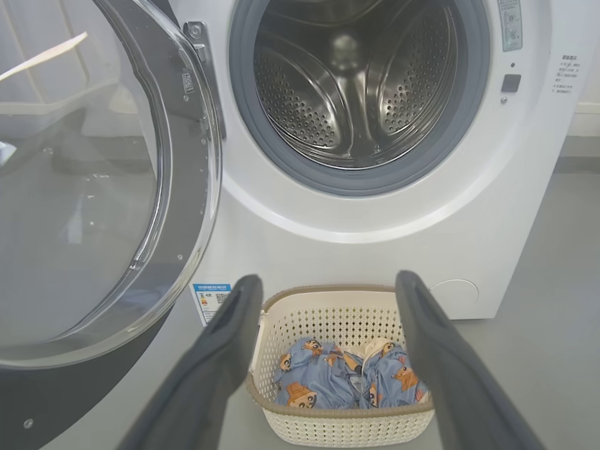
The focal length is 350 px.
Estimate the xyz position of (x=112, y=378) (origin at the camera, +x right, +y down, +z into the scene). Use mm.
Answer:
(-176, 145, 346)

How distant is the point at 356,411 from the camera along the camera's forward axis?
1.336 feet

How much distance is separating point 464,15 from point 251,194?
36.5cm

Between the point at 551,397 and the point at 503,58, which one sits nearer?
the point at 503,58

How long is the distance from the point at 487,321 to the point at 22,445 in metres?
0.707

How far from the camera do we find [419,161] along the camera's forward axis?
493 mm

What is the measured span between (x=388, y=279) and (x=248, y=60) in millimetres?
405

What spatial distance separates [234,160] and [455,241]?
368 millimetres

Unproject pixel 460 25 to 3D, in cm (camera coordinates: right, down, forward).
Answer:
(19.2, -24.1, 39.4)

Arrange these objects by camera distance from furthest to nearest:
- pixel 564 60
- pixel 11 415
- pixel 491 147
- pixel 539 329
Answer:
1. pixel 539 329
2. pixel 491 147
3. pixel 564 60
4. pixel 11 415

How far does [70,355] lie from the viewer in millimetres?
221

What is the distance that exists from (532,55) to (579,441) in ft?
1.834

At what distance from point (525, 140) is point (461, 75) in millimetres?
129

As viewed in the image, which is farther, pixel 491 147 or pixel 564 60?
pixel 491 147

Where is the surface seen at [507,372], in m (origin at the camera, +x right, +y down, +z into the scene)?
(0.361, 0.259, 0.573)

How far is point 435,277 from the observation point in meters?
0.595

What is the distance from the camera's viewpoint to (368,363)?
21.53 inches

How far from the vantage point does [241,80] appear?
1.444 feet

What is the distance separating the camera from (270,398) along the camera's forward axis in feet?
1.664

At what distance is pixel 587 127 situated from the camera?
1.361 m

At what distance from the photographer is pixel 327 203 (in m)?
0.541

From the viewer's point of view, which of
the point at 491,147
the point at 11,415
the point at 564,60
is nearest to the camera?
the point at 11,415
